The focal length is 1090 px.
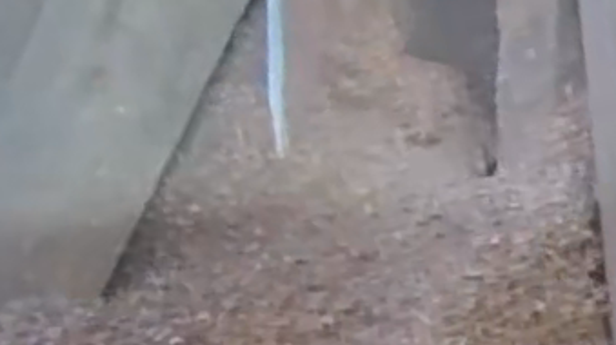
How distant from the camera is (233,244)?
1.279 metres

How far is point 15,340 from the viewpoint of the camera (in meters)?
1.228

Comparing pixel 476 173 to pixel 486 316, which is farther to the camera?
pixel 476 173

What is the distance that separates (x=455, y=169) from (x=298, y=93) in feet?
0.674

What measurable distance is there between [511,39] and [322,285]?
358 mm

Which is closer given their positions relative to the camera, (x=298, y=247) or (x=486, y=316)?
(x=486, y=316)

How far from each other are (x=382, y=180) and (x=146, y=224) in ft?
0.916

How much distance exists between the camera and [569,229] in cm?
113.0

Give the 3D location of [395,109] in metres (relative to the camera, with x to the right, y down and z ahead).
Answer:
(0.102, -0.073, 1.274)

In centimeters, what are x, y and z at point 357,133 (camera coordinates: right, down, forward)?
(5.8, -4.6, 127.9)

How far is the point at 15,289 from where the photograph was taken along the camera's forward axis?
4.034 ft

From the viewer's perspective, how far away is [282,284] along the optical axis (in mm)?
1261

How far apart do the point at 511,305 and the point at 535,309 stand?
0.083ft

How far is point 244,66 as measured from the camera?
4.268 feet

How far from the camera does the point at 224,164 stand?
51.89 inches

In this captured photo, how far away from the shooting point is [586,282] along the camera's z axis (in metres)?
1.131

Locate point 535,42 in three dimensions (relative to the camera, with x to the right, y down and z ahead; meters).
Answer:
(0.233, -0.133, 1.104)

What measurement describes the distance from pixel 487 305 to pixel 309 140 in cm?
30.2

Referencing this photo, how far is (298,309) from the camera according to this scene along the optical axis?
4.116 feet

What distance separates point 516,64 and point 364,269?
29.5 cm
